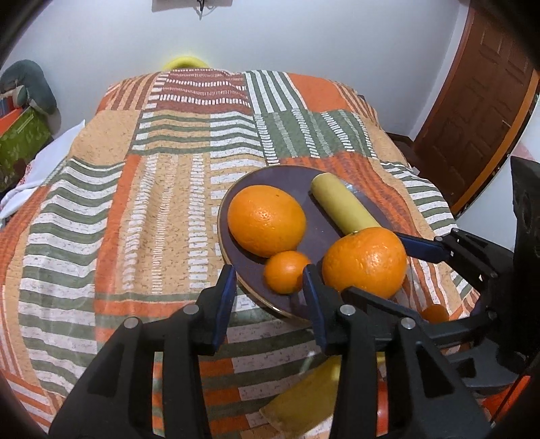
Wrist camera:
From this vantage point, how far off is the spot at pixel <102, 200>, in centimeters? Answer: approx. 17.6 cm
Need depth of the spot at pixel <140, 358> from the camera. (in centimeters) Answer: approx. 4.8 cm
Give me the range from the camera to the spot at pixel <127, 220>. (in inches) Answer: approx. 6.5 in
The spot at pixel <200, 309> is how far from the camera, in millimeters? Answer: approx. 74 mm
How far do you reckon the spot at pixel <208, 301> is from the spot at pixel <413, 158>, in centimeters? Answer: approx. 215.9 cm
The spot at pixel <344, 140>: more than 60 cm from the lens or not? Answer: no
